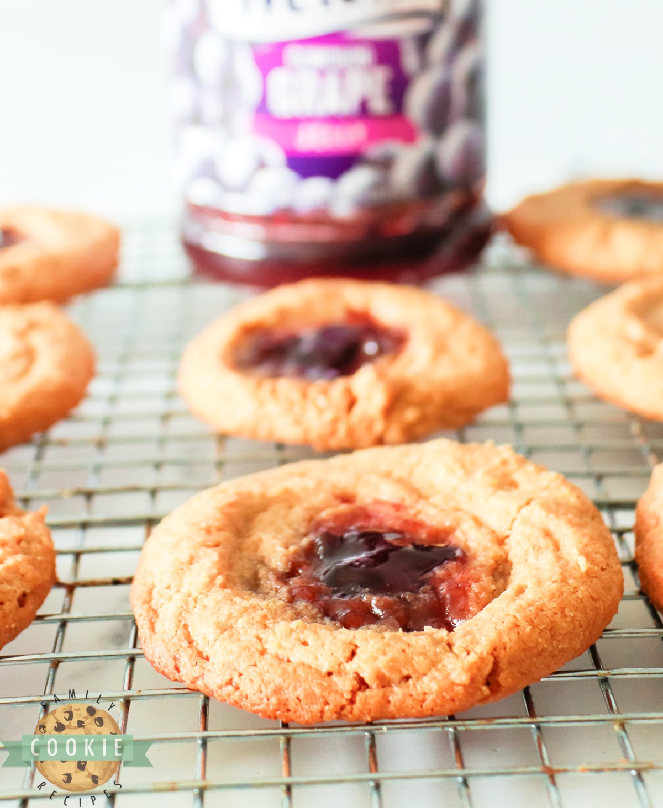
Prompt: Could you check if the blurred background cookie @ (x=343, y=366) is closer to the camera than 40 cm?
A. Yes B. No
Response: A. Yes

Prompt: How much distance separates the camera from point (x=463, y=171)?
A. 57.0 cm B. 94.9 cm C. 34.3 cm D. 20.6 cm
Response: C. 34.3 cm

Prompt: 50 cm: is point (x=268, y=425) farther than that from the camera?
A. Yes B. No
Response: B. No

Prompt: Point (x=493, y=641) — depth?
A. 21.4 cm B. 30.5 cm
Response: A. 21.4 cm

Prompt: Distance of point (x=25, y=237) from the lens?
A. 10.1 cm B. 19.1 cm C. 68.2 cm D. 36.1 cm
Response: D. 36.1 cm

Prompt: How far would I have to move to get from the blurred background cookie @ (x=343, y=366) to point (x=493, y=641) in a straight line?
A. 17.4 cm B. 9.2 cm
Response: B. 9.2 cm

Prompt: Compute the norm of the vector from point (x=463, y=171) to point (x=25, y=237).
A. 3.8 cm B. 6.4 cm C. 17.8 cm D. 10.7 cm
Response: D. 10.7 cm

